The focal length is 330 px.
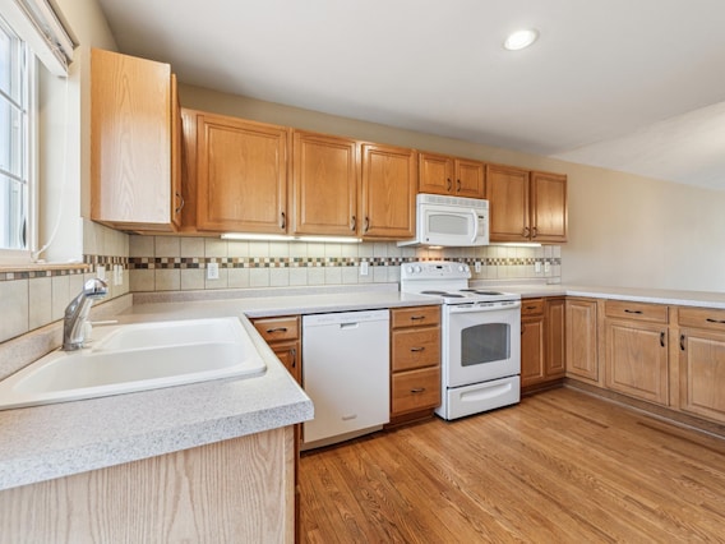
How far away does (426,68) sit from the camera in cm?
209

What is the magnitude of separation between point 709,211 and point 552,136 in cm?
460

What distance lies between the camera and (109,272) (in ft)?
5.40

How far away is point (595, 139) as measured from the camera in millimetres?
3255

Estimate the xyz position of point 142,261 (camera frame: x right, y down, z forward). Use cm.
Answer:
(-140, -7, 208)

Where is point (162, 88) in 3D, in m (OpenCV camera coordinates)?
(-0.93, -0.85, 1.53)

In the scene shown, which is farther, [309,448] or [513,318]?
[513,318]

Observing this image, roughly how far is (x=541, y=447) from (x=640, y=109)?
8.63 feet

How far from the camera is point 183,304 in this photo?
209 cm

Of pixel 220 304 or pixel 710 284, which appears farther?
pixel 710 284

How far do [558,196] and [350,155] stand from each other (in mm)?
2252

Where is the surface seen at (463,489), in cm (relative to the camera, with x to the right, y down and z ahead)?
(50, 108, 166)

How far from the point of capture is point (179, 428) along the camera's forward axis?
549 millimetres

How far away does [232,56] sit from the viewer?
1956mm

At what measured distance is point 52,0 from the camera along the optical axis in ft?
3.63

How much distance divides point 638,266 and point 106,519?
18.8ft

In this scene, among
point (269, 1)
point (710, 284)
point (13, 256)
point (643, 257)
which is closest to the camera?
point (13, 256)

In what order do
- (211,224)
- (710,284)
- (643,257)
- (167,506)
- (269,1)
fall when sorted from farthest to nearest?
(710,284)
(643,257)
(211,224)
(269,1)
(167,506)

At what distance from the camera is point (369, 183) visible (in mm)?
2448

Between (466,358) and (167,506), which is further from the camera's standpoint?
(466,358)

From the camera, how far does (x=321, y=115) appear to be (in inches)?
104

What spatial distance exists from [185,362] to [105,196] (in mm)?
883

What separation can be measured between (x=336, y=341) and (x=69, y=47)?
1.78 meters
